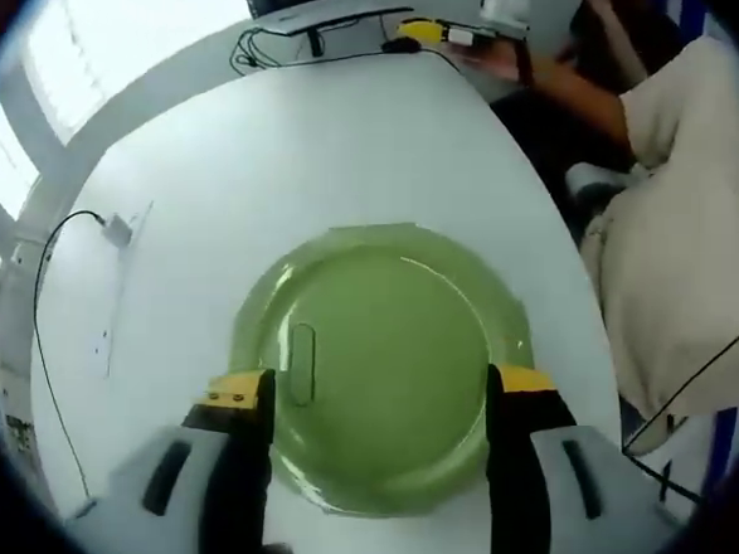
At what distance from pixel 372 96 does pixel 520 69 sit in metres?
0.246

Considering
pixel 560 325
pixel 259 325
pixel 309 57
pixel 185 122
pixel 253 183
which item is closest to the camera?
pixel 259 325

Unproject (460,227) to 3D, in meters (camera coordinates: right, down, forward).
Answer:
(0.086, -0.047, 0.239)

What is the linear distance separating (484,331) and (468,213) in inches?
6.07

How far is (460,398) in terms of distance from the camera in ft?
0.375

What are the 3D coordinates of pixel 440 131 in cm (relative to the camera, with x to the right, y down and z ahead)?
(9.2, -19.1, 30.4)

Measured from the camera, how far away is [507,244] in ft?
0.740

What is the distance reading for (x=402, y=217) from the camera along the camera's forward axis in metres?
0.249

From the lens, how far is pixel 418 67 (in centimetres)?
41.2

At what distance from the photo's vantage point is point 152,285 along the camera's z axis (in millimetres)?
248

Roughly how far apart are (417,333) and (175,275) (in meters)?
0.278

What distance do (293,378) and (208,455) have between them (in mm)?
73

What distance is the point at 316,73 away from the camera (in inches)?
17.20

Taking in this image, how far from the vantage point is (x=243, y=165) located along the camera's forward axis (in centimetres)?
31.5

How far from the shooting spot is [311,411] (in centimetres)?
12.0

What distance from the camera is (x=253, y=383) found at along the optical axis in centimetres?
9.9

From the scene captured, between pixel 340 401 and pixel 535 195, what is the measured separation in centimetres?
28.1

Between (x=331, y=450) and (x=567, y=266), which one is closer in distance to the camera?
(x=331, y=450)

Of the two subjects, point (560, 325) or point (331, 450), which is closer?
point (331, 450)

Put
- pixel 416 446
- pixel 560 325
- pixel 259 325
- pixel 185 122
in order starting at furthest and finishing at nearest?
1. pixel 185 122
2. pixel 560 325
3. pixel 259 325
4. pixel 416 446

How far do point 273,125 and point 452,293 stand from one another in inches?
15.07

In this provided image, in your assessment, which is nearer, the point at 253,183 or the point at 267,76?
the point at 253,183

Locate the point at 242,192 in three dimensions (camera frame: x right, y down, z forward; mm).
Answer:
(-158, -103, 291)
